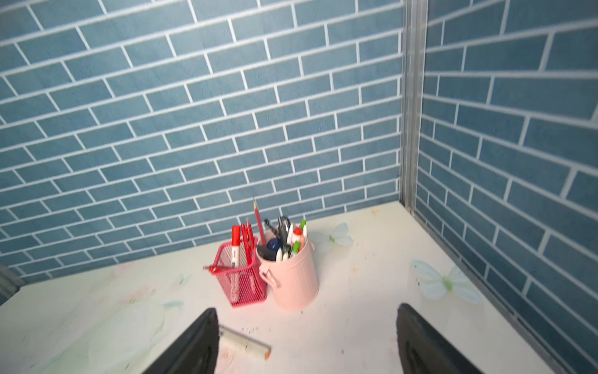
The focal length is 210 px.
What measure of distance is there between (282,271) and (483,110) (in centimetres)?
40.2

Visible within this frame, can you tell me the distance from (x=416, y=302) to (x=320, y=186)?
336mm

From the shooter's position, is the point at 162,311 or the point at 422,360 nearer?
the point at 422,360

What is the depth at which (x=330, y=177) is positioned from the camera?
0.584 m

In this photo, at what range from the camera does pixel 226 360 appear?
0.344 m

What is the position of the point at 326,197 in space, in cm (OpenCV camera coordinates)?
(7.3, 1.0, 61.0)

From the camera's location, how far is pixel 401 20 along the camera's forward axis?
44.5cm

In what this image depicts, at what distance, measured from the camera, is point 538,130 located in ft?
0.856

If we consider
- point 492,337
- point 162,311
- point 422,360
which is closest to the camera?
point 422,360

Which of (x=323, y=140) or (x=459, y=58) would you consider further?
(x=323, y=140)

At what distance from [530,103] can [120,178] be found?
810 millimetres

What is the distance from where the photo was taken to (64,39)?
16.22 inches

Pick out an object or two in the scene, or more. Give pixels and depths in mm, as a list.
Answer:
- loose pen (244, 345): 352 mm

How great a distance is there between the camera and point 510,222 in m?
0.325

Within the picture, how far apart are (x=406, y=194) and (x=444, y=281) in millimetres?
264

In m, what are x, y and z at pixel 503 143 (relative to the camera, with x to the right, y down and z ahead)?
(0.298, -0.069, 0.309)

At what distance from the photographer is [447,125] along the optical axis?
420 mm

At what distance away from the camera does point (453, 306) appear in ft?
1.126
